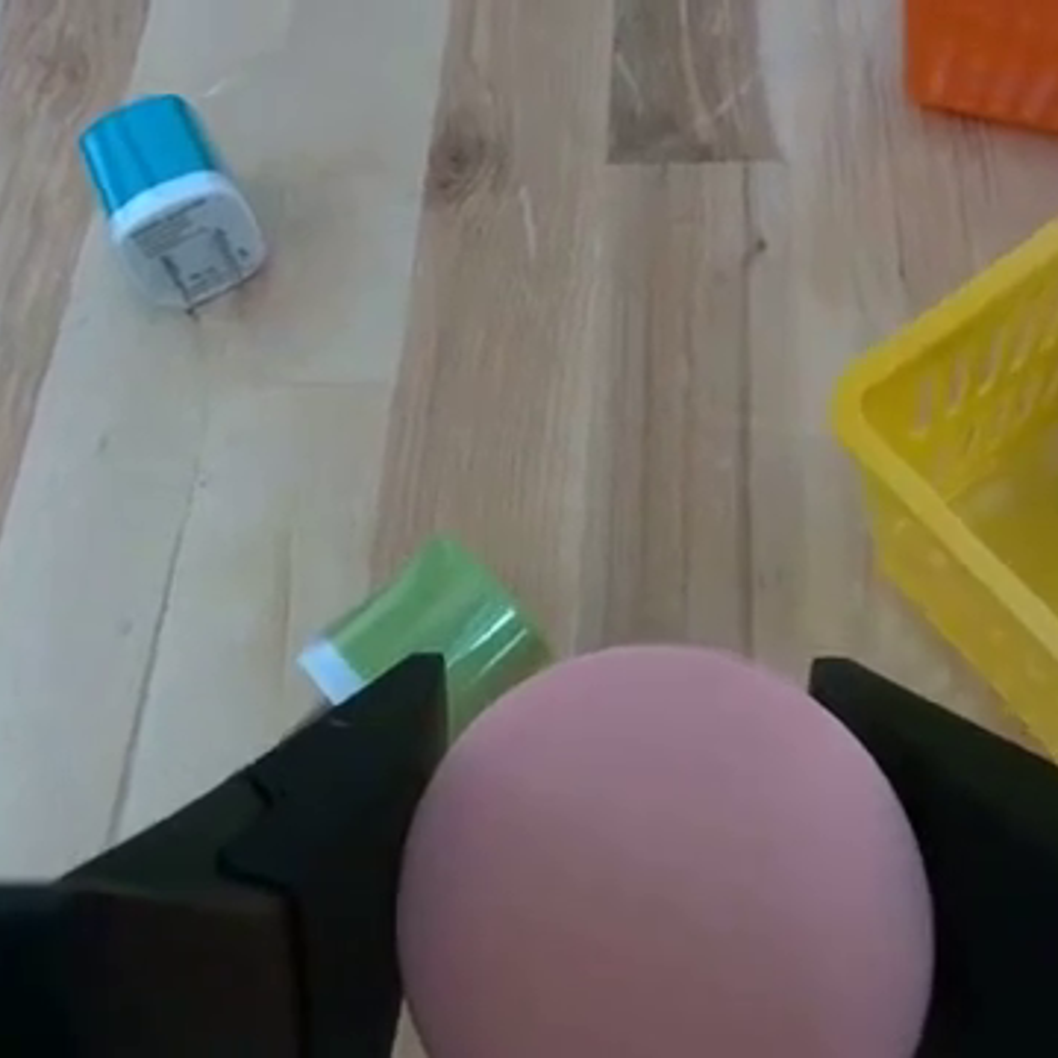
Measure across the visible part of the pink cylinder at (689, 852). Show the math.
Actual size ≈ 4.2 cm
Edges: (407, 852), (918, 852)
Size in the image = 918 − 407 = 511 px
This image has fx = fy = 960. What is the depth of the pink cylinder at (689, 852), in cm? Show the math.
Distance from the camera = focal length × actual size ÷ size in the image = 960 × 4.2 ÷ 511 = 7.9 cm
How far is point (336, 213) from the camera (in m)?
0.23
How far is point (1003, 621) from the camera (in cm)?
12.6
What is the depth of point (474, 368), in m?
0.21
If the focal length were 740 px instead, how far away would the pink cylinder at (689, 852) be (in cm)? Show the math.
Distance from the camera = focal length × actual size ÷ size in the image = 740 × 4.2 ÷ 511 = 6.1 cm
